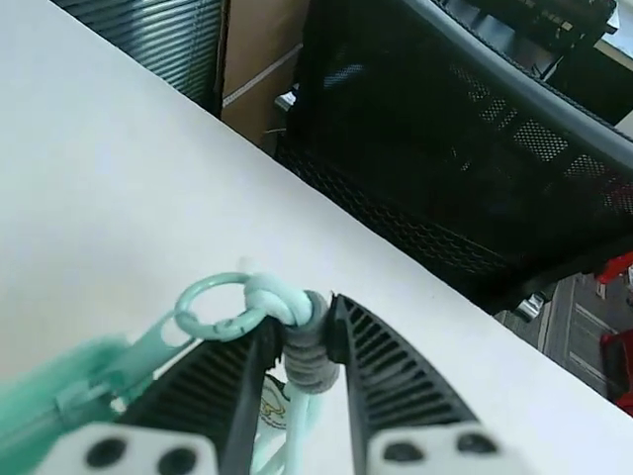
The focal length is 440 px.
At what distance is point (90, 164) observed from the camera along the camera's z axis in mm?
386

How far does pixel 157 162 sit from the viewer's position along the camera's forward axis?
413 millimetres

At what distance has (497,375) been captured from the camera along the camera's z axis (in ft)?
1.34

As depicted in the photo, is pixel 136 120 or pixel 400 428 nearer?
pixel 400 428

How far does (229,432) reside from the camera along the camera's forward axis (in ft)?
0.27

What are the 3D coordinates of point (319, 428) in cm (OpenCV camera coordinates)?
(-0.5, 13.8, 32.2)

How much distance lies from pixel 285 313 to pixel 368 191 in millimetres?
470

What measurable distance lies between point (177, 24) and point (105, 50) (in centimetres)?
51.0

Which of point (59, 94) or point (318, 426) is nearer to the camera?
point (318, 426)

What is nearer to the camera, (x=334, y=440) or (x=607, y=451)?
(x=334, y=440)

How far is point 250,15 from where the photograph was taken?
1.09 m

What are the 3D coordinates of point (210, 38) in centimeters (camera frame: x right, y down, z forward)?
(-26.2, -45.0, 101.0)

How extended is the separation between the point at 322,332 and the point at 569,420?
381 mm

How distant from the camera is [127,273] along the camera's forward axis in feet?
1.12

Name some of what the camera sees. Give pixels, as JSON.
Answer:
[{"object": "ring", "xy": [213, 302]}]

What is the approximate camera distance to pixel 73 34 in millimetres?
474

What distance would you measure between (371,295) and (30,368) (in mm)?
264

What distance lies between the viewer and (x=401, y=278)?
43.5cm
